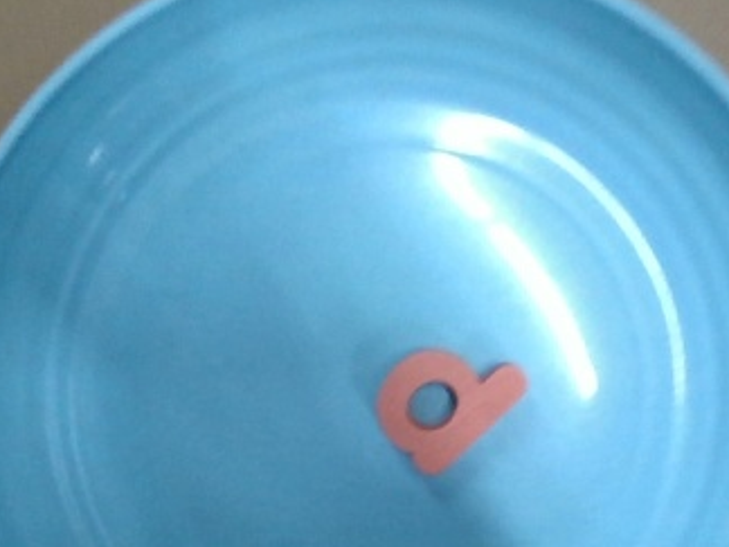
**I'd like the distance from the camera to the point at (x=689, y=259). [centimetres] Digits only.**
19.6

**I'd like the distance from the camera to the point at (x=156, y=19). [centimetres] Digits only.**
18.6

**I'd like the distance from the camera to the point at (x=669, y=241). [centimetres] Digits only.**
19.7

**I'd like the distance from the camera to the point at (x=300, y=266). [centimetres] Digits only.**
20.5

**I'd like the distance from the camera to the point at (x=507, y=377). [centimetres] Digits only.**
20.0

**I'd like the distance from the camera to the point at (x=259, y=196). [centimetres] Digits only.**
20.5

